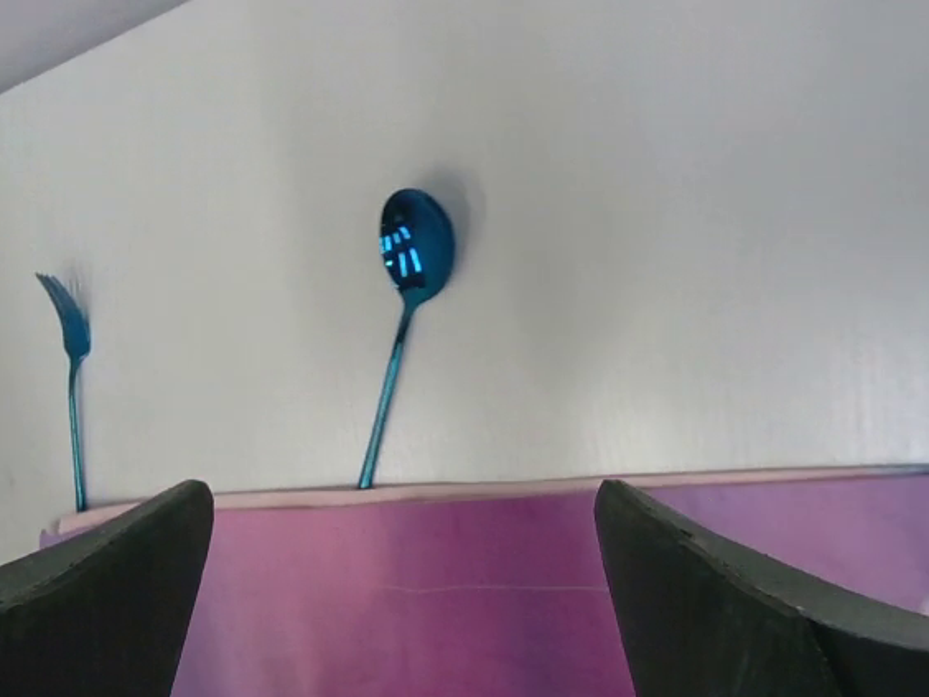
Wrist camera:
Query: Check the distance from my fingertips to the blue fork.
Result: 0.343 m.
